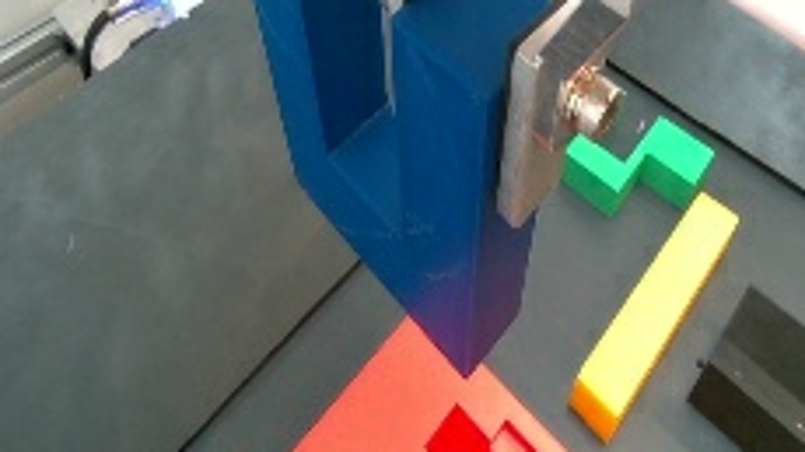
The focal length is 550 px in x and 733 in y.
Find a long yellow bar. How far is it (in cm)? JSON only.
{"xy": [607, 383], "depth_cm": 40.8}
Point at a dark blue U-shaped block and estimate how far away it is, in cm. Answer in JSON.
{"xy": [411, 183], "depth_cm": 16.7}
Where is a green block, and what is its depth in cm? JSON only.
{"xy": [666, 159], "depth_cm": 52.9}
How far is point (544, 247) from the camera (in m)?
0.52
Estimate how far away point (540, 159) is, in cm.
13.9
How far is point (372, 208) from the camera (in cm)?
20.0
